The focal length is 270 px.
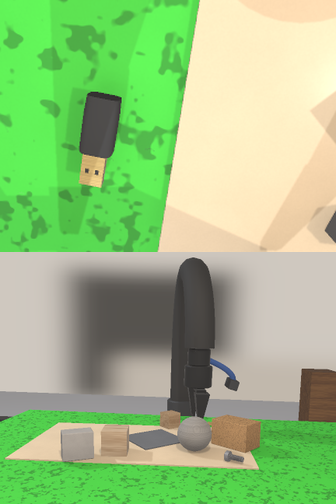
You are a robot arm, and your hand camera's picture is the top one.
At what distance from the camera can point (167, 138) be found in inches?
4.00

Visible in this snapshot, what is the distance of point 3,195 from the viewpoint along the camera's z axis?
0.107 m

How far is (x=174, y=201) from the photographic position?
0.106 m

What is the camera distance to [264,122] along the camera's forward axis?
9.8 centimetres

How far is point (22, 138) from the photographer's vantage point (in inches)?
3.97

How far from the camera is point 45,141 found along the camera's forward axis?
0.101 m

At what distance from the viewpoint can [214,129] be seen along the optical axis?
0.322 ft

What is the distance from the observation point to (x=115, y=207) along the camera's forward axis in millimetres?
109

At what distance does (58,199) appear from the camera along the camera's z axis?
4.25 inches
